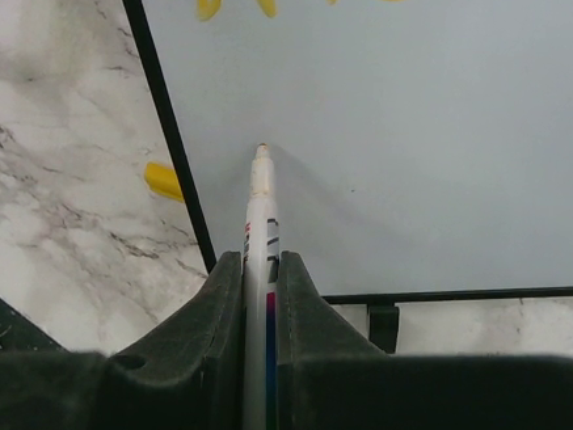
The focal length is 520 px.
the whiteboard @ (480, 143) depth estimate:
18.3 centimetres.
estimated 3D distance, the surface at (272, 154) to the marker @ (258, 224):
4.8 centimetres.
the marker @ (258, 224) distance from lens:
15.2 centimetres.
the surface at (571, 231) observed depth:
20.6 centimetres.
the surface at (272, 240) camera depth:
14.9 centimetres.
